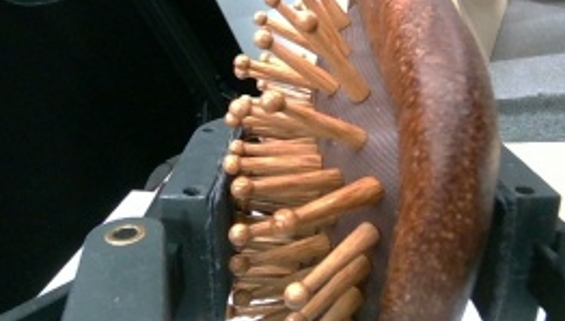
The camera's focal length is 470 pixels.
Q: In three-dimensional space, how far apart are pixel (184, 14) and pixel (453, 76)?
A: 142.0 cm
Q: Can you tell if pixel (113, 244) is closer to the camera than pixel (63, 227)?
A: Yes
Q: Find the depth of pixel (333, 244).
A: 9.7 cm
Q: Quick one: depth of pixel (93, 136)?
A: 140.1 cm
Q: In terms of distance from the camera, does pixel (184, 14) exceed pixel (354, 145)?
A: Yes
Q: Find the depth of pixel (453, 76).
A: 7.1 cm
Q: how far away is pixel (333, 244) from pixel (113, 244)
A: 4.2 cm
